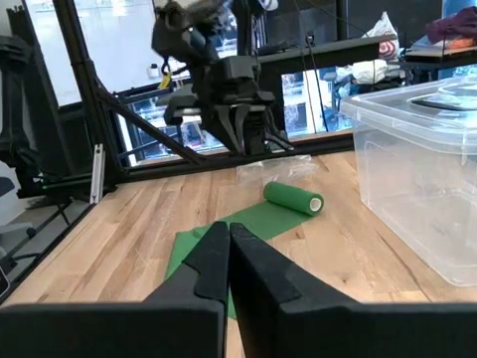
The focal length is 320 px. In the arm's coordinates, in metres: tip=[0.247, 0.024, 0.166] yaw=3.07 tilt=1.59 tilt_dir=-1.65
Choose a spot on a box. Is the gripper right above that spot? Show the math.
Box: at (441, 170)
Spot straight below the gripper: below the picture
Gap right in the picture ≈ 0.204 m
Gap up in the picture ≈ 0.181 m
Picture right, in the arm's axes = (cos(yaw), sin(yaw)) = (cos(3.07), sin(3.07)) = (-0.997, 0.072)
Picture up, in the arm's axes = (-sin(yaw), cos(yaw)) = (-0.072, -0.997)
Move = gap right * picture right + gap up * picture up = 0.204 * (-0.997, 0.072) + 0.181 * (-0.072, -0.997) = (-0.216, -0.166) m
New position = tip + move = (0.247, 0.024) + (-0.216, -0.166) = (0.031, -0.142) m
Distance to move = sqrt((-0.216)^2 + (-0.166)^2) = 0.272 m
Lined up (within 0.02 m)? 0.272 >= 0.02, so no
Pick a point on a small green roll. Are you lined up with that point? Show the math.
Small green roll: at (292, 197)
Spot straight below the gripper: below the picture
Gap right in the picture ≈ 0.109 m
Gap up in the picture ≈ 0.359 m
Picture right, in the arm's axes = (cos(yaw), sin(yaw)) = (cos(3.07), sin(3.07)) = (-0.997, 0.072)
Picture up, in the arm's axes = (-sin(yaw), cos(yaw)) = (-0.072, -0.997)
Move = gap right * picture right + gap up * picture up = 0.109 * (-0.997, 0.072) + 0.359 * (-0.072, -0.997) = (-0.135, -0.350) m
New position = tip + move = (0.247, 0.024) + (-0.135, -0.350) = (0.112, -0.326) m
Distance to move = sqrt((-0.135)^2 + (-0.350)^2) = 0.375 m
Lined up (within 0.02 m)? 0.375 >= 0.02, so no
